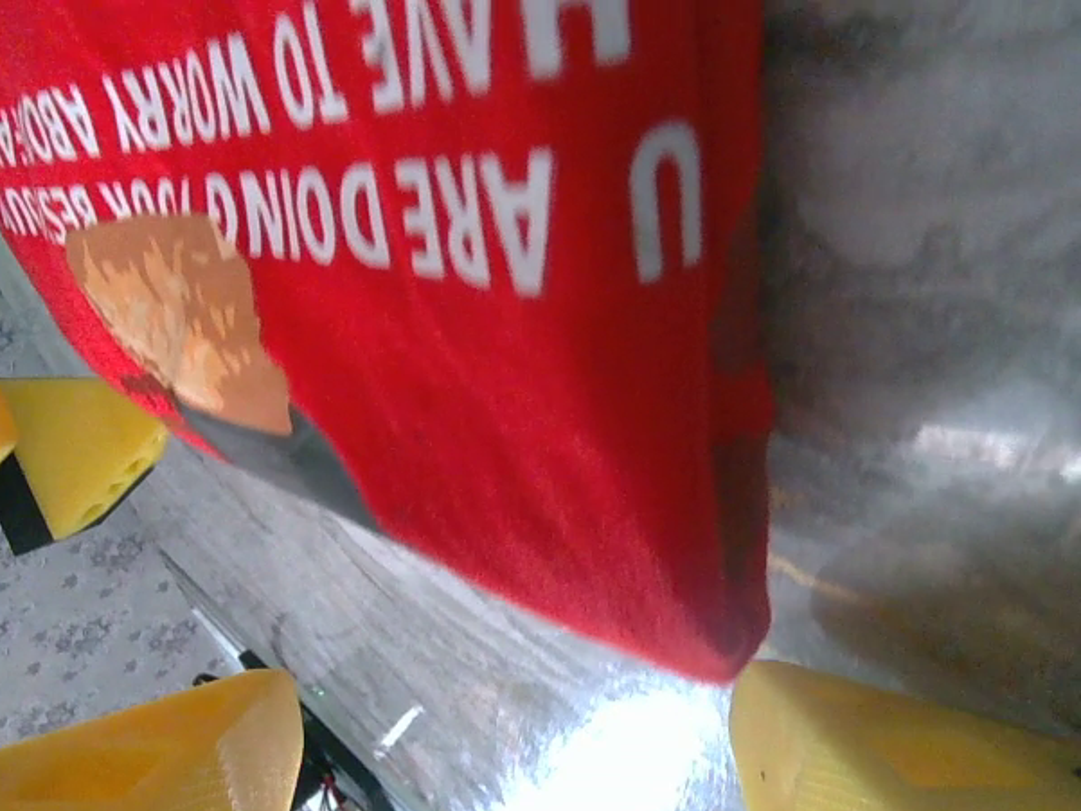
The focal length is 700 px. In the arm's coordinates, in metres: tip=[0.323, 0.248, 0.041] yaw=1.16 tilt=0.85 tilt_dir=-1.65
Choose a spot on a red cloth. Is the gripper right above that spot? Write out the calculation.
Red cloth: at (531, 414)
Where the gripper would land: (643, 583)
Error right in the image ≈ 0.005 m (measured parallel to the ground, though from here the point appears left of the landing spot)
Error up in the image ≈ 0.052 m
Image right, in the arm's axes = (cos(yaw), sin(yaw)) = (cos(1.16), sin(1.16)) = (0.399, 0.917)
Image up, in the arm's axes = (-sin(yaw), cos(yaw)) = (-0.917, 0.399)
Move = error right * image right + error up * image up = 0.005 * (0.399, 0.917) + 0.052 * (-0.917, 0.399) = (-0.046, 0.025) m
Goal = tip + move = (0.323, 0.248) + (-0.046, 0.025) = (0.277, 0.273) m
Distance to move = sqrt((-0.046)^2 + 0.025^2) = 0.052 m
Lined up (within 0.02 m)? 0.052 >= 0.02, so no
